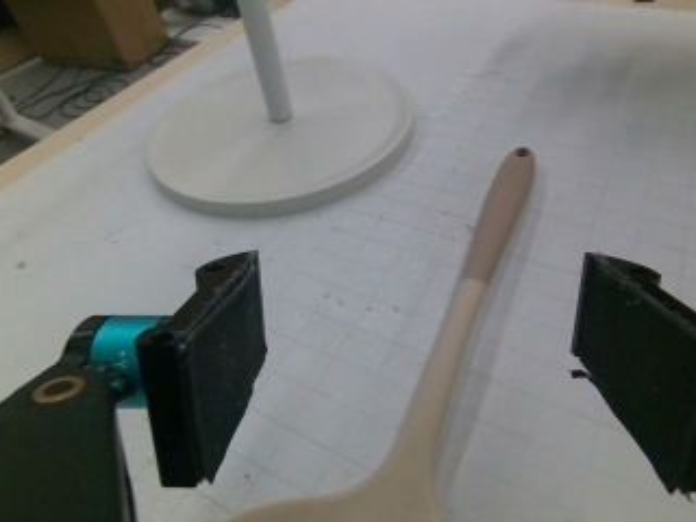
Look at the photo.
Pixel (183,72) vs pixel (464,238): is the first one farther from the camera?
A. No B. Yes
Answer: B. Yes
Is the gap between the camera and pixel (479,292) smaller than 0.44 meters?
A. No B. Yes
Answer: B. Yes
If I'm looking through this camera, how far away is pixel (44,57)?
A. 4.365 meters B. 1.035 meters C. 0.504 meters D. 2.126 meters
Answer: D. 2.126 meters
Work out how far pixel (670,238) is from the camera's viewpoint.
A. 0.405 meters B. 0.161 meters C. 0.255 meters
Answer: C. 0.255 meters
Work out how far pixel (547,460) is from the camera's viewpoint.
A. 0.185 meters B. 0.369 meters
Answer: A. 0.185 meters
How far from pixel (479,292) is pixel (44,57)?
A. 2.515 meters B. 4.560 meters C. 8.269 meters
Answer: A. 2.515 meters
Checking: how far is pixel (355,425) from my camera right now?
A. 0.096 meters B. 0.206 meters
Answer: B. 0.206 meters
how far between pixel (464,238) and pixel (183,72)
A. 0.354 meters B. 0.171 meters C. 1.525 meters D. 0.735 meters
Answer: A. 0.354 meters
